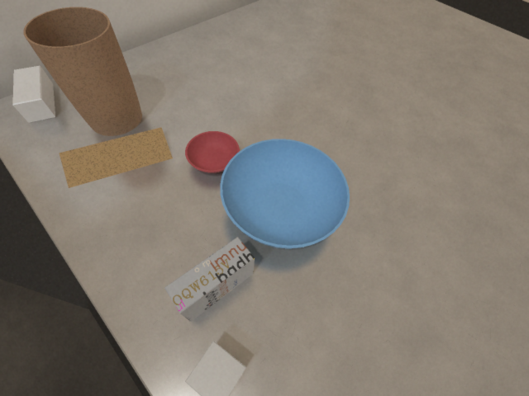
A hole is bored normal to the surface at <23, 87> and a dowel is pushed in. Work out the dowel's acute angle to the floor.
90°

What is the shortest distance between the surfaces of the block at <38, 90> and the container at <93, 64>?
52 mm

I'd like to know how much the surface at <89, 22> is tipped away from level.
90°

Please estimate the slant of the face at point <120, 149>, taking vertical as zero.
73°

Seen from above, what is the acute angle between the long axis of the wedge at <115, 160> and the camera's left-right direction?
25°

